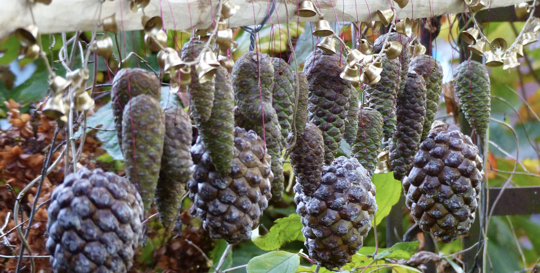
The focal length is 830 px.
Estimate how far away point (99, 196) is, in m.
0.57
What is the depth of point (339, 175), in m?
0.70
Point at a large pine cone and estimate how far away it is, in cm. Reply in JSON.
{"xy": [444, 183], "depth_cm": 76.9}
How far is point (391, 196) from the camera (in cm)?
105.7
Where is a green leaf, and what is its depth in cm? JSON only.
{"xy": [280, 233], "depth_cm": 100.8}
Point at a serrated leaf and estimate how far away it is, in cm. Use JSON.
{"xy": [385, 194], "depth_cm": 105.9}
